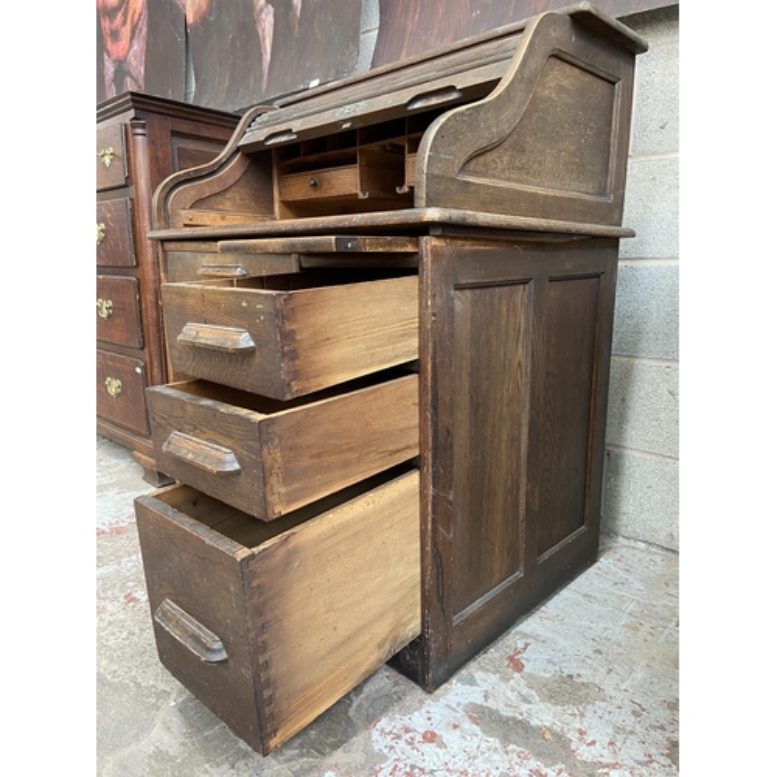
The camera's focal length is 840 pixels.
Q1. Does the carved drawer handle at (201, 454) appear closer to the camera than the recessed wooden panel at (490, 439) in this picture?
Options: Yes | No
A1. Yes

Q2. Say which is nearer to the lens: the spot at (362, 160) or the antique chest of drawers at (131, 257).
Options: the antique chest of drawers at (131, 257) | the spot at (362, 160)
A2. the spot at (362, 160)

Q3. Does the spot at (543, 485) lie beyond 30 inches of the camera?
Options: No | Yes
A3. Yes

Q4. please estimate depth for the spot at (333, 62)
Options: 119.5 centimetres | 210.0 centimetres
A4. 210.0 centimetres

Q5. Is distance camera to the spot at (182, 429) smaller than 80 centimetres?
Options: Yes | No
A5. No

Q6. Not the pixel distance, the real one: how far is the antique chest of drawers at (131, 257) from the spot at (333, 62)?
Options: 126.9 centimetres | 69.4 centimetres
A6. 69.4 centimetres

